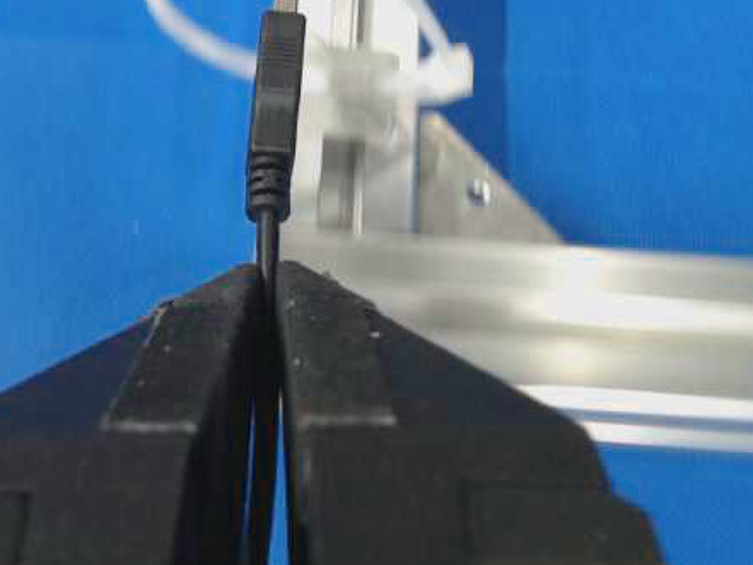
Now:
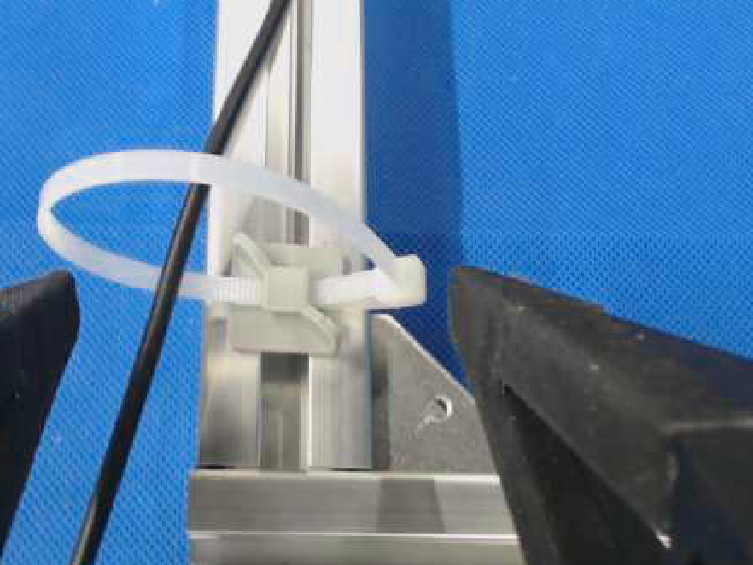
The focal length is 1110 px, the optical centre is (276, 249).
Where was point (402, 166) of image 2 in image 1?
[451, 13]
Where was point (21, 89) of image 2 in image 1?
out of view
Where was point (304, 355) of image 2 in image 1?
[360, 143]
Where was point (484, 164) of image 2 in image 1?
[527, 15]
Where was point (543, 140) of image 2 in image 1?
out of view
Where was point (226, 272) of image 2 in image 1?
hidden
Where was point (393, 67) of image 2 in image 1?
out of view
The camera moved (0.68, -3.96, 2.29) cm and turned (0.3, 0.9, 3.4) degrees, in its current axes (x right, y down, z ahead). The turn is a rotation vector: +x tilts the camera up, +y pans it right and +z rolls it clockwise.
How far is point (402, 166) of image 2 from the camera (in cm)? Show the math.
Match in image 1: (451, 13)
Lens distortion: small
With the camera's turn undone = (451, 13) rotated by (-0.3, -0.9, -3.4) degrees = (419, 10)
Parallax in y = 10 - 166 = -156 px
Pixels from centre = 10 - 249 = -239 px
Depth = (focal length · move down - pixels from centre · move ahead) / parallax = (1110 · (-3.96) - (-239) · 2.29) / (-156) = (-4395.6 - (-547.31)) / (-156) = -3848.29 / (-156) = 24.7 cm
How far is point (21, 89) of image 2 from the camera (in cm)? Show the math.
Match in image 1: out of view, so can't triangulate
Depth ≈ 25.6 cm
